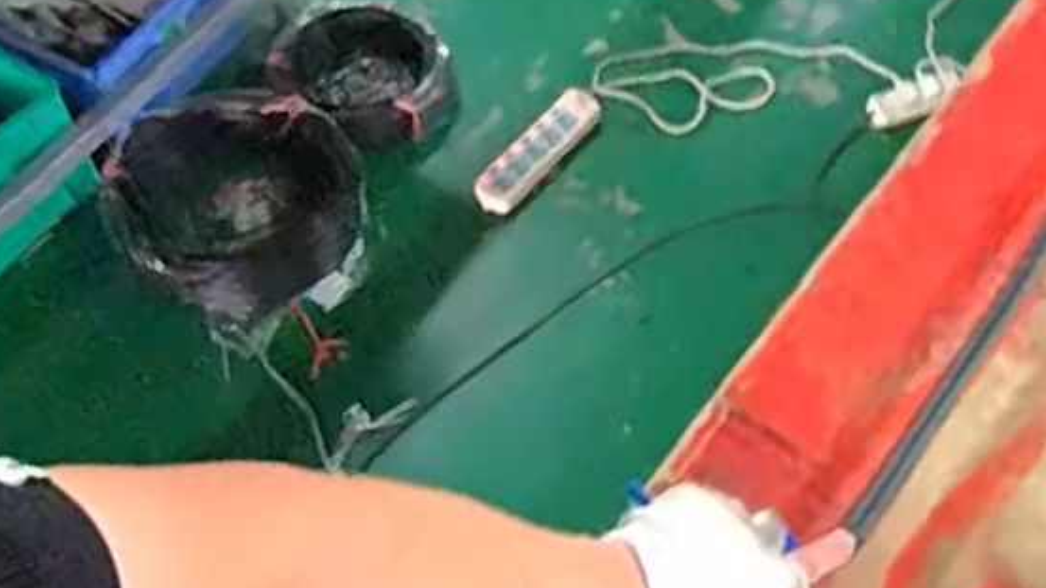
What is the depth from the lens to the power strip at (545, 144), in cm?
187.5
